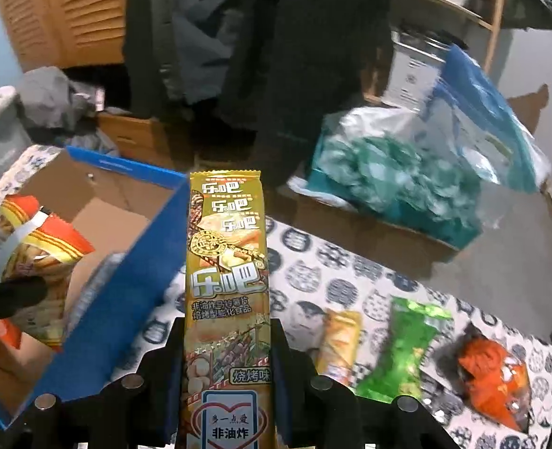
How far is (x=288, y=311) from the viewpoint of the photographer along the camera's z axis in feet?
1.08

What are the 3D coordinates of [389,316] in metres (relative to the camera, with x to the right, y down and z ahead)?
(0.144, 0.109, 0.331)

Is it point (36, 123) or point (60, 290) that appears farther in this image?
point (36, 123)

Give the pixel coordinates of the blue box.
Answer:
(126,252)

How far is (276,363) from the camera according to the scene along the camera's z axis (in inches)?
3.51

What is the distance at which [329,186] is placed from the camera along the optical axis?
48.2 centimetres

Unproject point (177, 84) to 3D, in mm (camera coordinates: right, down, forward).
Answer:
(-202, -313, 561)

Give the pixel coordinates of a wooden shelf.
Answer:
[495, 14]

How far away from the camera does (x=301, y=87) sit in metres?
0.41

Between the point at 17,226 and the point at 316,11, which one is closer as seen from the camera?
the point at 17,226

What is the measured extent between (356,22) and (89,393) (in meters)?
0.58

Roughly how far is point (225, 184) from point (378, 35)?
54.2cm

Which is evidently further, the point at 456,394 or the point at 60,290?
the point at 456,394

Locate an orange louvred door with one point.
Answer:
(69, 1)

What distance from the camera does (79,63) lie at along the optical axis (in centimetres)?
67.6

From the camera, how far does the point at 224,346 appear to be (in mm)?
94

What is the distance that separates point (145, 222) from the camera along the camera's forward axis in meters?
0.39

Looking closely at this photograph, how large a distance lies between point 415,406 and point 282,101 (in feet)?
1.42

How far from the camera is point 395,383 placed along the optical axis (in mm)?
248

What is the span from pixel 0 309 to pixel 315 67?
45.1cm
